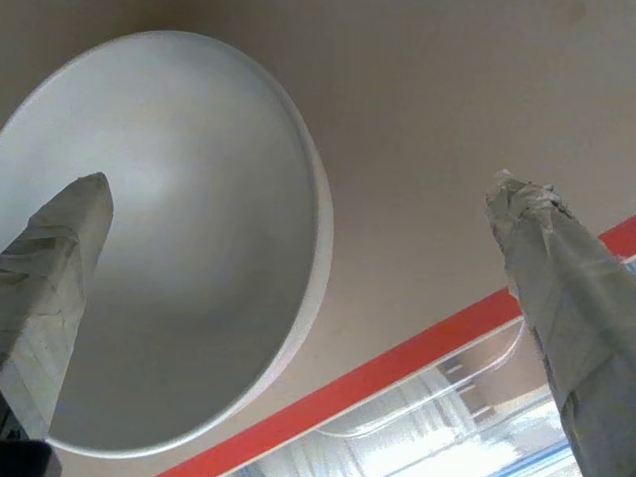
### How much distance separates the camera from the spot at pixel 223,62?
Approx. 13.6 cm

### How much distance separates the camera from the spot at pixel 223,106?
Approx. 15.5 cm

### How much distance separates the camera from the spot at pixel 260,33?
Approx. 19.5 cm

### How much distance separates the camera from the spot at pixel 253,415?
Approx. 18.3 cm

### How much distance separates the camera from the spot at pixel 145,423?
Approx. 13.3 cm

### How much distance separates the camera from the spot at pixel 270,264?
Approx. 16.0 cm

